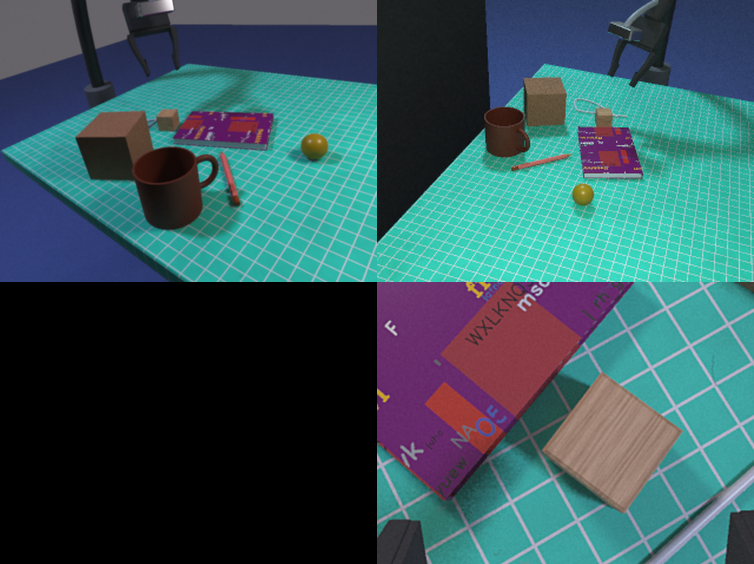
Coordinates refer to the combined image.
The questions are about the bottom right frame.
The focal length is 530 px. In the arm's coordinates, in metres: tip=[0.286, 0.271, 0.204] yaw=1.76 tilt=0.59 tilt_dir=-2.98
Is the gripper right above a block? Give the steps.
Block: at (612, 442)
Where the gripper would land: (570, 517)
Gap right in the picture: about 0.016 m
Gap up in the picture: about 0.029 m
Picture right, in the arm's axes = (cos(yaw), sin(yaw)) = (cos(1.76), sin(1.76)) = (-0.188, 0.982)
Picture up, in the arm's axes = (-sin(yaw), cos(yaw)) = (-0.982, -0.188)
Move = gap right * picture right + gap up * picture up = 0.016 * (-0.188, 0.982) + 0.029 * (-0.982, -0.188) = (-0.031, 0.010) m
Goal = tip + move = (0.286, 0.271) + (-0.031, 0.010) = (0.255, 0.281) m
Length of the move = sqrt((-0.031)^2 + 0.010^2) = 0.033 m
Lined up (within 0.02 m)? 0.033 >= 0.02, so no
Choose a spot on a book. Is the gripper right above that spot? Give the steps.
Book: at (412, 284)
Where the gripper would land: (570, 517)
Gap right in the picture: about -0.065 m
Gap up in the picture: about 0.100 m
Picture right, in the arm's axes = (cos(yaw), sin(yaw)) = (cos(1.76), sin(1.76)) = (-0.188, 0.982)
Picture up, in the arm's axes = (-sin(yaw), cos(yaw)) = (-0.982, -0.188)
Move = gap right * picture right + gap up * picture up = -0.065 * (-0.188, 0.982) + 0.100 * (-0.982, -0.188) = (-0.086, -0.083) m
Goal = tip + move = (0.286, 0.271) + (-0.086, -0.083) = (0.200, 0.188) m
Length of the move = sqrt((-0.086)^2 + (-0.083)^2) = 0.120 m
Lined up (within 0.02 m)? 0.120 >= 0.02, so no
